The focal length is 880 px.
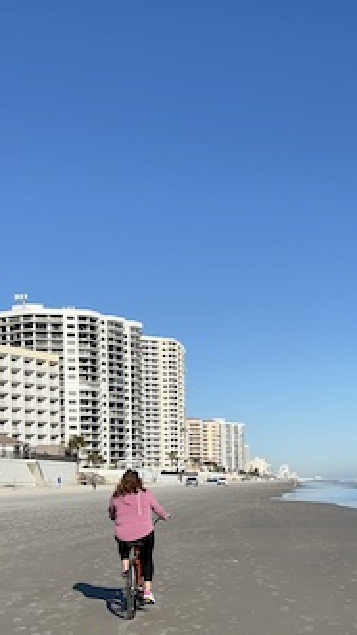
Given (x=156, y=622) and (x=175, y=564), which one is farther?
(x=175, y=564)

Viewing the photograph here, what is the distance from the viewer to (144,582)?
11184mm

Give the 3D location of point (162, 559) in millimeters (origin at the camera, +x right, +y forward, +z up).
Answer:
(-355, 18216, -5118)

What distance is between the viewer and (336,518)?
34.3 m

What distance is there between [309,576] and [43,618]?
223 inches

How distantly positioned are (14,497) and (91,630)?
5695 cm

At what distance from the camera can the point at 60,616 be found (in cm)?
1059

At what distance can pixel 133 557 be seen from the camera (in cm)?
1097

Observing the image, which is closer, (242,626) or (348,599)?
(242,626)

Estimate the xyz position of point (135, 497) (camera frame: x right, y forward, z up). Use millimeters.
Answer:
(-572, 11455, -2386)

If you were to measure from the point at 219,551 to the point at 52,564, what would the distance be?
4.47 meters

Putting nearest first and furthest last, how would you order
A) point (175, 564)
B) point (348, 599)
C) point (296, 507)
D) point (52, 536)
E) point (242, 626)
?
point (242, 626) < point (348, 599) < point (175, 564) < point (52, 536) < point (296, 507)

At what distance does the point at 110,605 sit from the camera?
37.5ft

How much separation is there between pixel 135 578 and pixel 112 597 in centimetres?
150

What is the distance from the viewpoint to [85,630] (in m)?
9.69

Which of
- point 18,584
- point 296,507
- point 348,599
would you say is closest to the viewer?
point 348,599

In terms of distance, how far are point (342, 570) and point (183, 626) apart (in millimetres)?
6370

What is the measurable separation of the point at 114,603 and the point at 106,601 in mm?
371

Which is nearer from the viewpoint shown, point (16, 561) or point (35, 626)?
point (35, 626)

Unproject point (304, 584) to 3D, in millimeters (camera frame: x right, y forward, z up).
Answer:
(1973, 13451, -4212)

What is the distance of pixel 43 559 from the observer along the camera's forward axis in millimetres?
18157

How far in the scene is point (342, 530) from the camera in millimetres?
27136

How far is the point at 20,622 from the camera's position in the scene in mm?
10201
